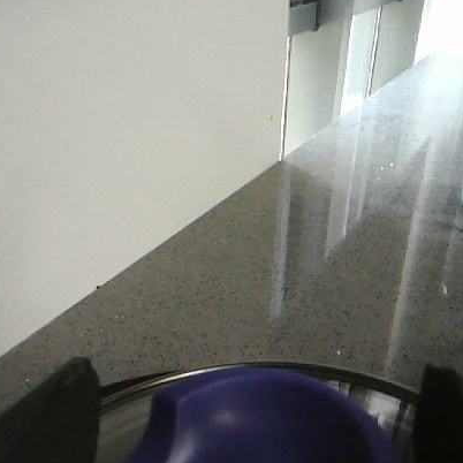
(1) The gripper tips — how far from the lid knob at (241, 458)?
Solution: 12 mm
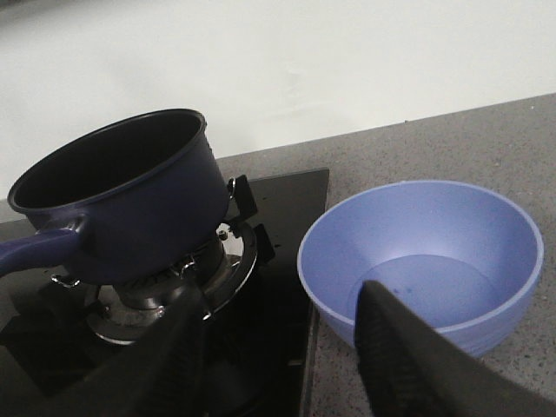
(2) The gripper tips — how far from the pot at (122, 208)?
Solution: 222 mm
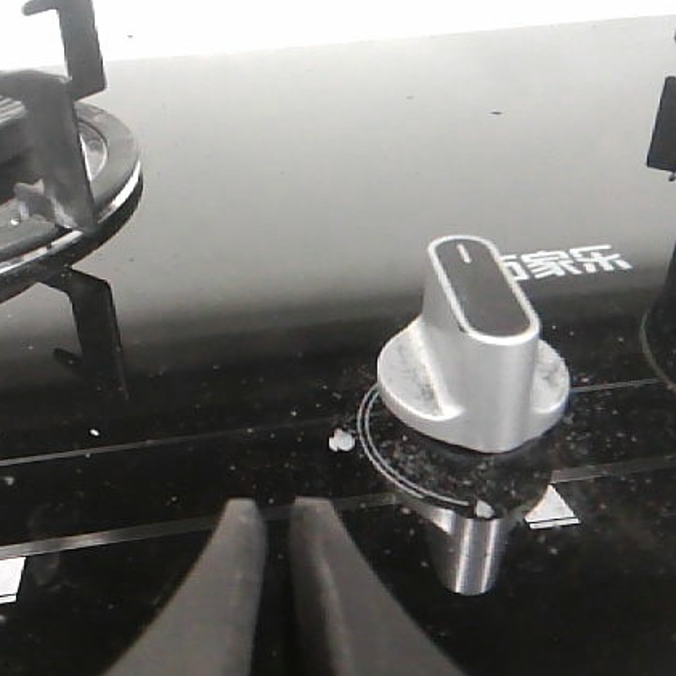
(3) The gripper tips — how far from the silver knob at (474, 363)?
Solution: 65 mm
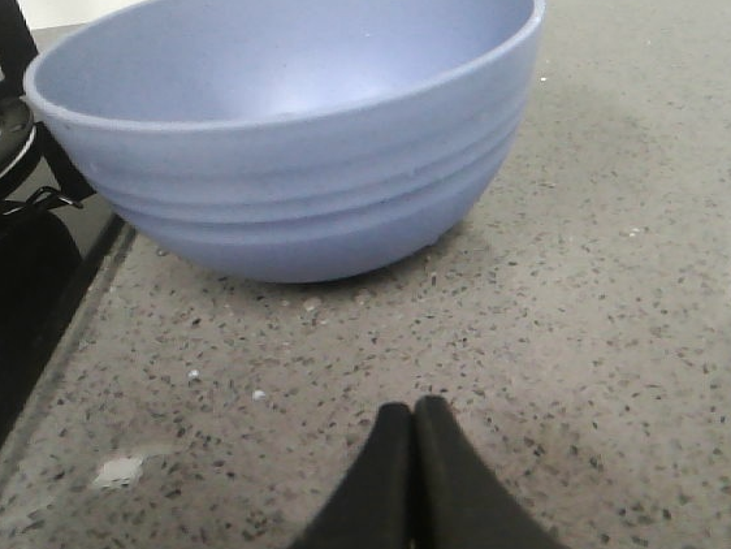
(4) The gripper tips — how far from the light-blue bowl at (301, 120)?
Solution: 70 mm
